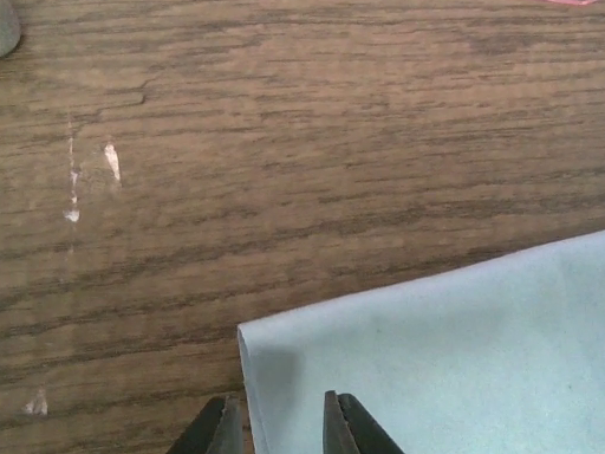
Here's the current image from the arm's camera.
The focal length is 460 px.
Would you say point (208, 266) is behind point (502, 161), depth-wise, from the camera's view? nope
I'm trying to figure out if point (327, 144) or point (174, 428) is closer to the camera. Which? point (174, 428)
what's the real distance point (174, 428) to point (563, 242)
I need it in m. 0.117
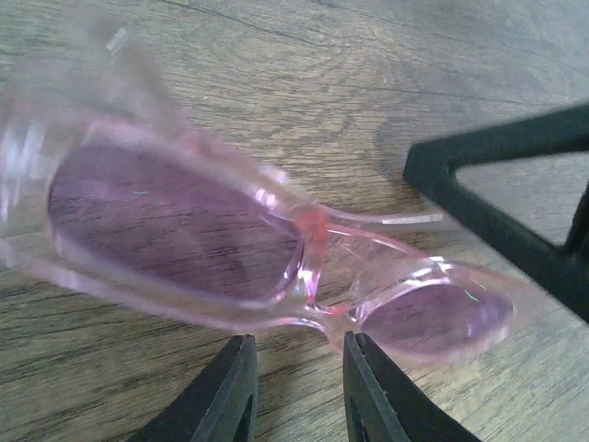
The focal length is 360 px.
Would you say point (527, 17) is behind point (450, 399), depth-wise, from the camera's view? yep
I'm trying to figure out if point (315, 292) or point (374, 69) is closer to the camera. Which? point (315, 292)
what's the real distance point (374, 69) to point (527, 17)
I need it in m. 0.199
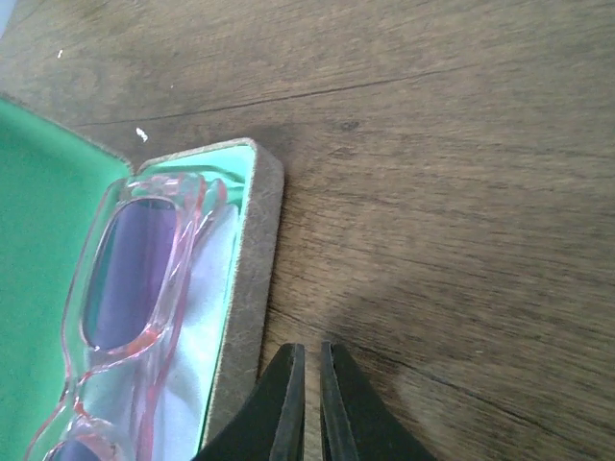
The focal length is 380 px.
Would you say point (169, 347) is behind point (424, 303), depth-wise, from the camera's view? yep
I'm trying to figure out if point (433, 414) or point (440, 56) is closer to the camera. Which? point (433, 414)
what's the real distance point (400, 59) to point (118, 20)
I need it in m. 0.225
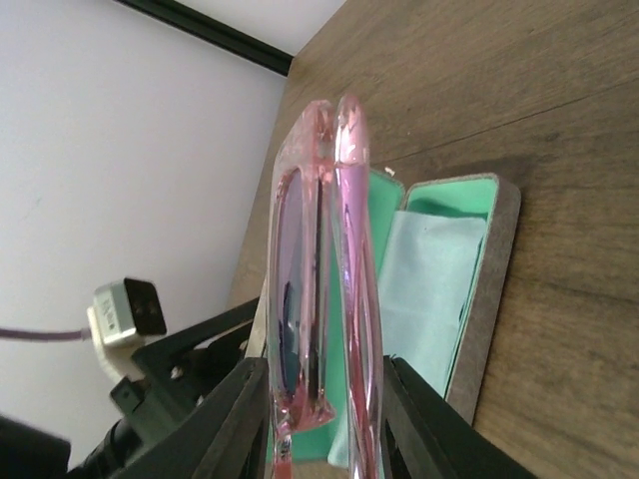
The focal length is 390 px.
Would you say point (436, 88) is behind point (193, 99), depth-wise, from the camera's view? nope
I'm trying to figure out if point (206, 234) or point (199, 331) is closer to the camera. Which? point (199, 331)
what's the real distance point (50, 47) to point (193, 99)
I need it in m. 0.206
